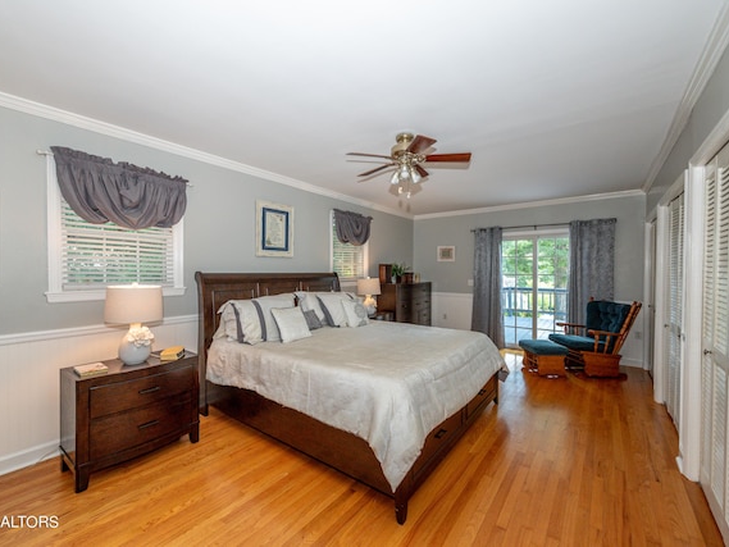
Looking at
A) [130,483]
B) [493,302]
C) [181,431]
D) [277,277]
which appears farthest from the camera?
[493,302]

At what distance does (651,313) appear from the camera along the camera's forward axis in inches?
174

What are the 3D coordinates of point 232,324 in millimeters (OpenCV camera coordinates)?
(-1204, 466, 3023)

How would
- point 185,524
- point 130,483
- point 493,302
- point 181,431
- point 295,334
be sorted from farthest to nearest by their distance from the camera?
point 493,302 > point 295,334 > point 181,431 > point 130,483 > point 185,524

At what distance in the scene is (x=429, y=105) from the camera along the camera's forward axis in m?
2.37

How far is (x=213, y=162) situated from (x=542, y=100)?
296 centimetres

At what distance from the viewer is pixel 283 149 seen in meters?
3.20

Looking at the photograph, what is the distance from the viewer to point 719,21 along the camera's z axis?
1.59m

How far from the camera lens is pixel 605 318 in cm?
462

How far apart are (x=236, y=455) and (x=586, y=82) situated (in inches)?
136

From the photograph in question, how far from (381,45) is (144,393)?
2653 millimetres

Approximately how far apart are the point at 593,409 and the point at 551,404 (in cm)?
37

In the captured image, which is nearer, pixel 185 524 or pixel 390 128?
pixel 185 524

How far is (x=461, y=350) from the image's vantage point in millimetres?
2775

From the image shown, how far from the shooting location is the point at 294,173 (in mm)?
3985

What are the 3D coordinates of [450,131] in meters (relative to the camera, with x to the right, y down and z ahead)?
(0.70, -1.17, 2.79)

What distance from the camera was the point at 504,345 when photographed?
5894mm

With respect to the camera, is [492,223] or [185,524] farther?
[492,223]

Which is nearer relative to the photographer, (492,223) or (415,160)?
(415,160)

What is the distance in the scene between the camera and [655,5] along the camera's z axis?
1509mm

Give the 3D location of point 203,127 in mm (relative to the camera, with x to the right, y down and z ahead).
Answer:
(-1326, -1196, 2714)

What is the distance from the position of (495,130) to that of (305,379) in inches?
96.5

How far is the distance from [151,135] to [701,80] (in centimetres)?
389
